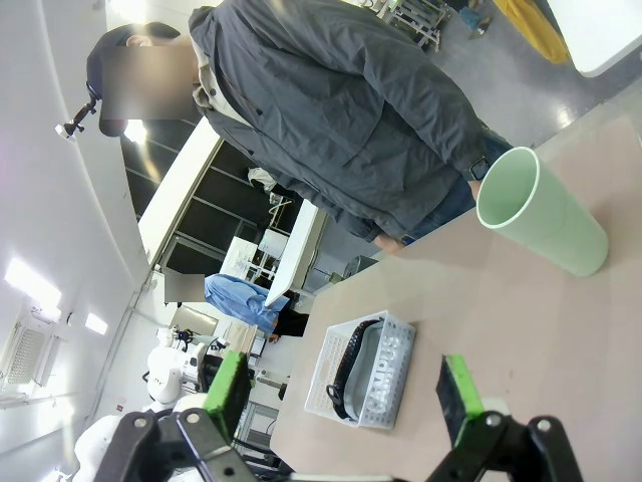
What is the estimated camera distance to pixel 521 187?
1.169ft

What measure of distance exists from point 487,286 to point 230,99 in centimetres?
60.5

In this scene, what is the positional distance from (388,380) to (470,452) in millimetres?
584

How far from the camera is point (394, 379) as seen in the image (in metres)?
0.64

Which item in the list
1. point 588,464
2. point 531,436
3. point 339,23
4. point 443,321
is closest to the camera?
point 531,436

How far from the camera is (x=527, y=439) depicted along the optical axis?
0.278ft

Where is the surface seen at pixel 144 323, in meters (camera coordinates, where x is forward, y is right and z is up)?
(5.503, -2.784, -1.166)

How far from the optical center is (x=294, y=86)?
624mm

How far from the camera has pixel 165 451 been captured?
0.299ft

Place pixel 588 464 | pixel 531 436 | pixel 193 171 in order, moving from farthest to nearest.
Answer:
pixel 193 171
pixel 588 464
pixel 531 436

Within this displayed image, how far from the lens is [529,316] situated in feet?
1.41

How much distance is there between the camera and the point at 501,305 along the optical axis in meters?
0.50

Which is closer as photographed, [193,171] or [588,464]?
[588,464]

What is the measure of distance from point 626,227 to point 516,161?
15.5 cm

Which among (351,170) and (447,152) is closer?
(447,152)

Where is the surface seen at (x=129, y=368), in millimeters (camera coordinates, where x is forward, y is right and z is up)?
(5332, -3054, -1904)

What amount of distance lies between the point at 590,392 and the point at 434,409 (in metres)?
0.32

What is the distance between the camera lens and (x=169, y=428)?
0.315 ft

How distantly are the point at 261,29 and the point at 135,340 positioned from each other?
233.60 inches

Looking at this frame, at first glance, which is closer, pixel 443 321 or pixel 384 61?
pixel 384 61

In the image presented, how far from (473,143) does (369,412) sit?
499 mm

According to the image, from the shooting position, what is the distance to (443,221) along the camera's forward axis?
80.6cm

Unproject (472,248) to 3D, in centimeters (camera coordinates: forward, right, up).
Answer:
(63.9, 29.5, 0.8)
